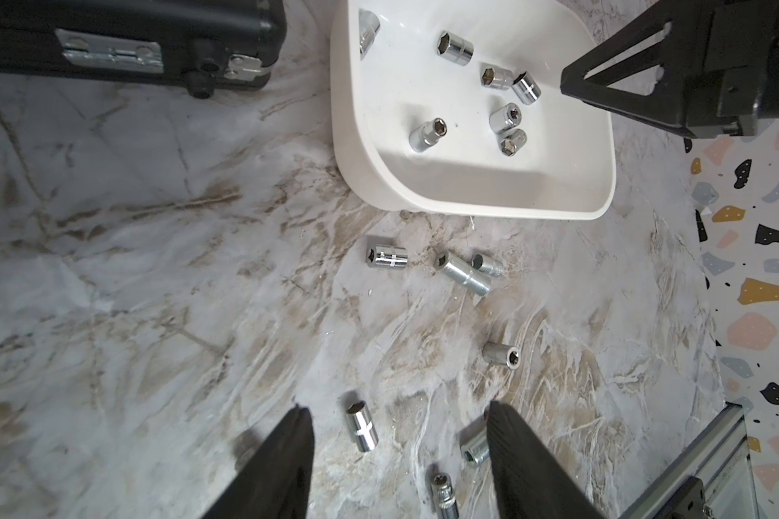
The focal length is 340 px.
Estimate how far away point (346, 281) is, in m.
0.22
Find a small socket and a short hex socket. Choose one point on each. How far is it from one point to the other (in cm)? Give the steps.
Small socket: pixel (429, 132), depth: about 23.9 cm
Short hex socket: pixel (502, 354), depth: about 26.2 cm
Difference across the image: about 16.6 cm
Depth difference = 26.2 - 23.9 = 2.3 cm
Total distance = sqrt(difference across the image^2 + depth difference^2) = sqrt(16.6^2 + 2.3^2) = 16.8 cm
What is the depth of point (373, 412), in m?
0.22
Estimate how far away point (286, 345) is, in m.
0.20
